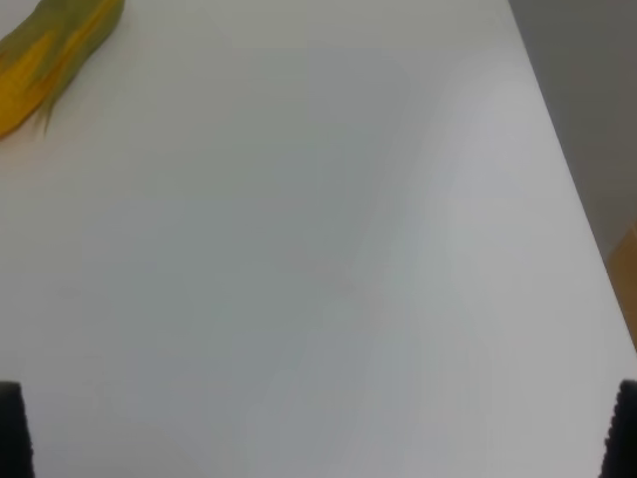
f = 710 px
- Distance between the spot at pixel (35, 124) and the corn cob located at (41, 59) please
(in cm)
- Close to 5.0 centimetres.
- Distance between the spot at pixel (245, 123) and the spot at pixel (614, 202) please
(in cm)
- Close to 85.3 centimetres.
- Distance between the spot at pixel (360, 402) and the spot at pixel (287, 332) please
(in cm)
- Close to 5.9 centimetres.
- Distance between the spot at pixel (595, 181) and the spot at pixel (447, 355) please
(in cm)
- Close to 81.2 centimetres.
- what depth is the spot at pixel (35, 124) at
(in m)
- I'd say 0.506 metres.
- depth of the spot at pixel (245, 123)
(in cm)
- About 51.8 centimetres from the camera.
